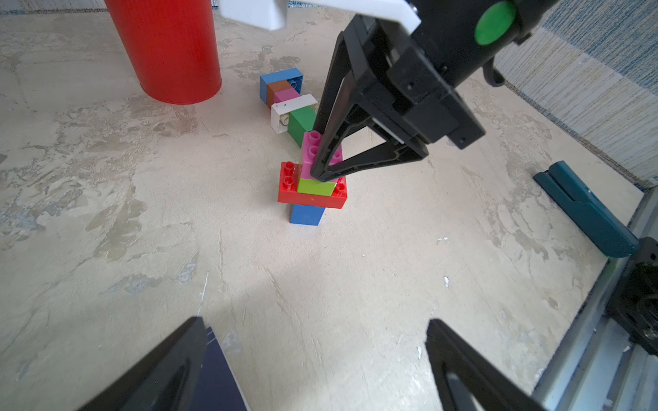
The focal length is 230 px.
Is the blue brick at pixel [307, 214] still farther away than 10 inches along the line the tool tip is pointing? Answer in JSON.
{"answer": false}

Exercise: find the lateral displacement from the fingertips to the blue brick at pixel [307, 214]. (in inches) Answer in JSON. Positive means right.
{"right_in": -0.5}

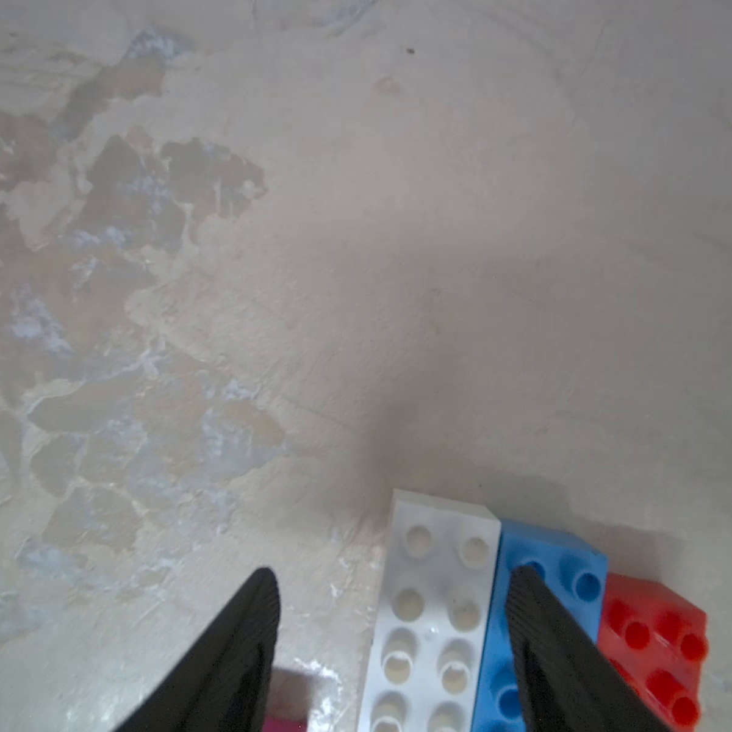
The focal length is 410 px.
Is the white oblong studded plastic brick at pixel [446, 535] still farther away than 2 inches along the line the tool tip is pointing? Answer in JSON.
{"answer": false}

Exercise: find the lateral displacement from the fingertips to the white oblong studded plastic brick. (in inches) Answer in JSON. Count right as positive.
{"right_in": 0.6}

